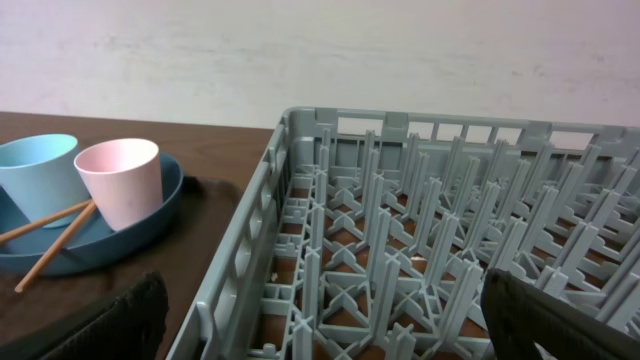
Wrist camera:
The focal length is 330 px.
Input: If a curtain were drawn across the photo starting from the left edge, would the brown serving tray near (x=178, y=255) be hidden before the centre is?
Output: yes
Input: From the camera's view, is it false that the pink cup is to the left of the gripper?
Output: no
